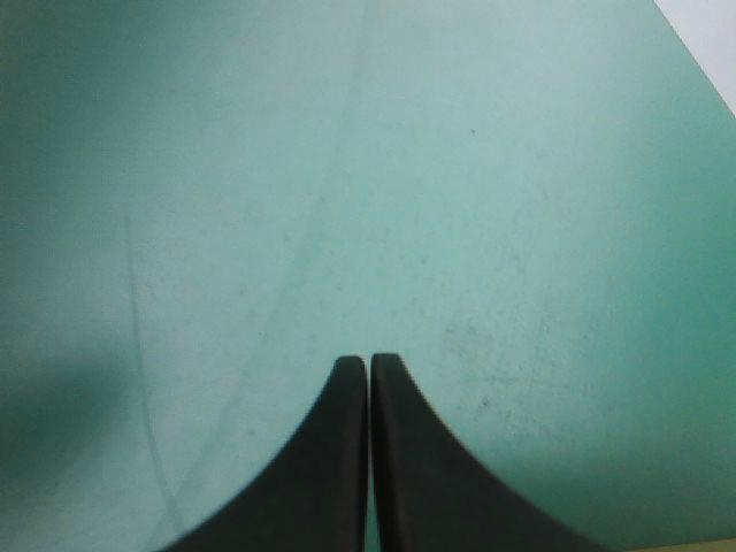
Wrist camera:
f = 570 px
From where this photo was taken, how far away is the surface at [175, 392]? Use meters.

about 0.203 m

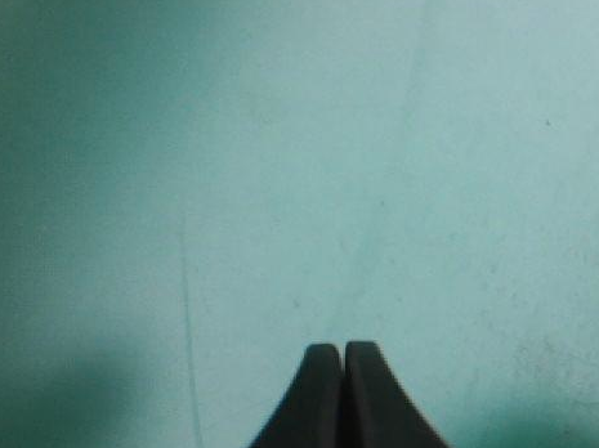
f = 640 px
From where this photo was taken, how far away is the surface at [170, 281]? Use meters.

about 0.212 m

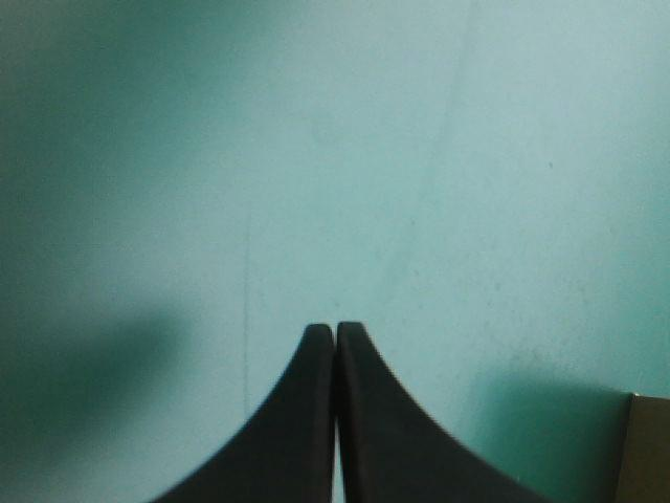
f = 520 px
From where this photo was taken, how far away is the surface at [420, 366]? Use meters.

about 0.237 m

